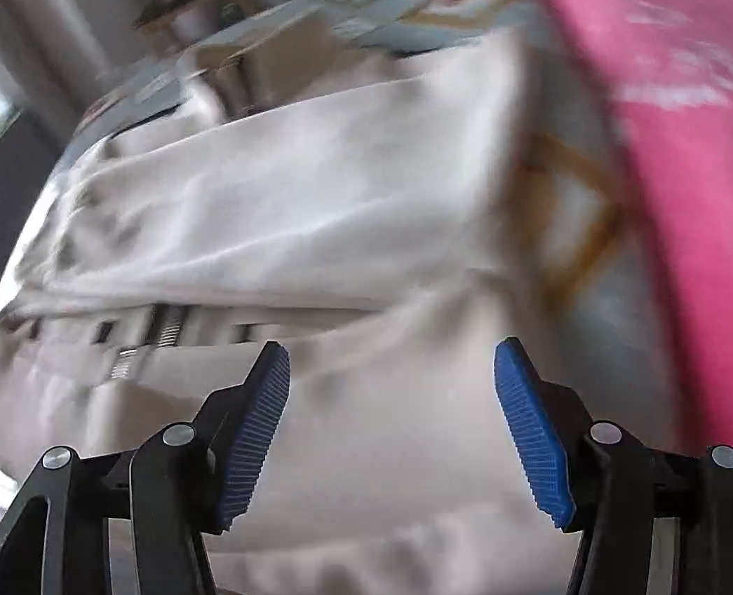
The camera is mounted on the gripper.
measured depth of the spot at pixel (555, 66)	24.8 centimetres
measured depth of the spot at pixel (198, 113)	34.6 centimetres
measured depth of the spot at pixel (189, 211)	29.1 centimetres
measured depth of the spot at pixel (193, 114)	35.0 centimetres
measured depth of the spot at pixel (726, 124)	17.5 centimetres
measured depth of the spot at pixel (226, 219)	27.3 centimetres
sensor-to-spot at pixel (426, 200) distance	21.3 centimetres
